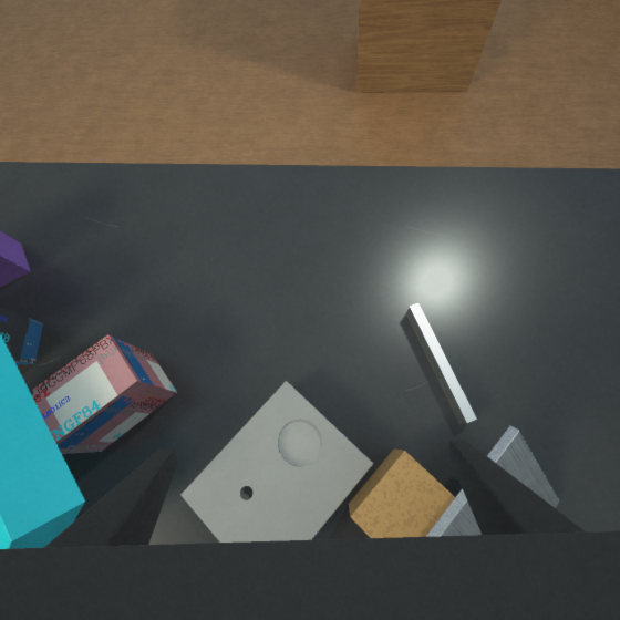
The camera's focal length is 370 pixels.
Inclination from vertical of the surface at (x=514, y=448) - 46°
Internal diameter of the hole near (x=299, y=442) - 3.4 cm
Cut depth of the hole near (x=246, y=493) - 1.3 cm
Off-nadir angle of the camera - 20°
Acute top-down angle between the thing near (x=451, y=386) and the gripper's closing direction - 72°
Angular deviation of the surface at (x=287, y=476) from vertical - 90°
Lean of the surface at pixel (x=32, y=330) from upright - 0°
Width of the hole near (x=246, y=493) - 1.0 cm
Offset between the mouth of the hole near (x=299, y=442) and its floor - 0.3 cm
